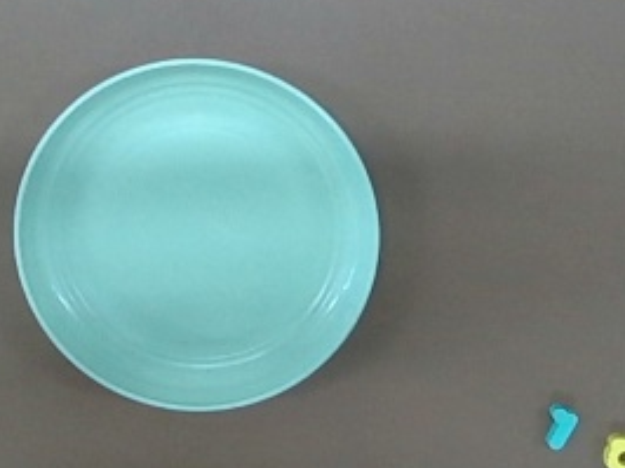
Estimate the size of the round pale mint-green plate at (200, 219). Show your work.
Real size ≈ 19.6 cm
Edges: (15, 235), (377, 235)
Apparent size = 377 - 15 = 362 px
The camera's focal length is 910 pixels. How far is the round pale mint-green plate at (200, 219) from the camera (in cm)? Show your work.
Depth = focal length * real size / apparent size = 910 * 19.6 / 362 = 49.3 cm
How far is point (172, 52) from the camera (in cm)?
49.6
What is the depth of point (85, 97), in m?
0.48
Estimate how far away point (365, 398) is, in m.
0.54
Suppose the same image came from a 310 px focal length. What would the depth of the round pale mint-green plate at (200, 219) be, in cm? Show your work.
Depth = focal length * real size / apparent size = 310 * 19.6 / 362 = 16.8 cm
